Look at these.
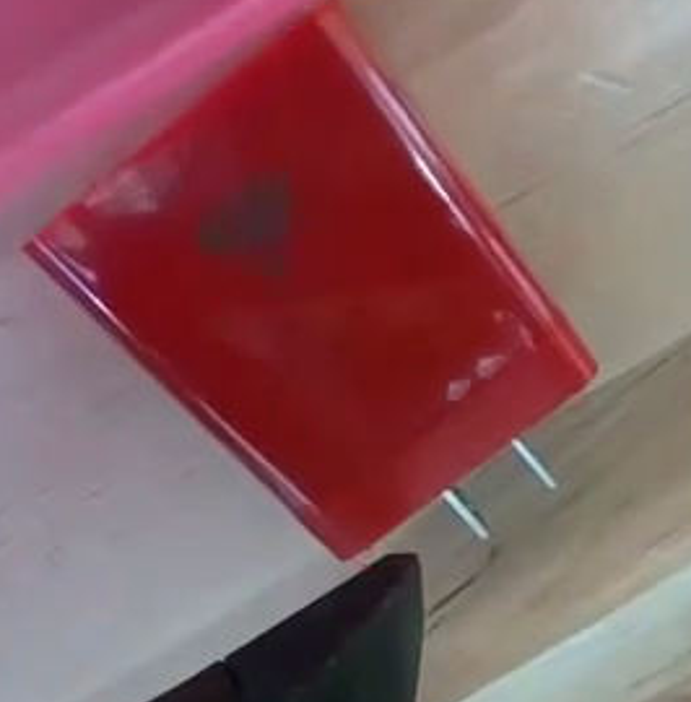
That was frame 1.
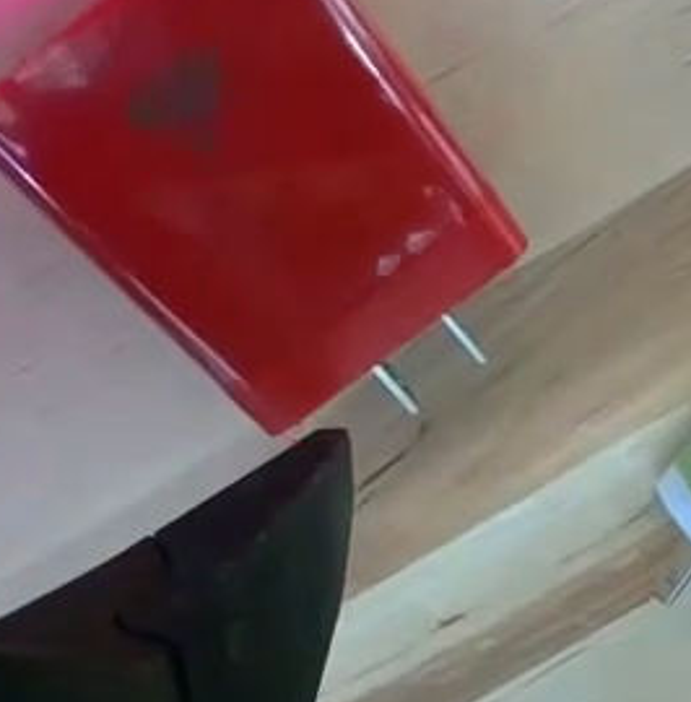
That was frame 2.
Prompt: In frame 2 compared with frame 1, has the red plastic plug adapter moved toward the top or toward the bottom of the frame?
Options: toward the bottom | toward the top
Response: toward the top

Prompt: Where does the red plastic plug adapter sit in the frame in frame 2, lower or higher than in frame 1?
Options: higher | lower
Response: higher

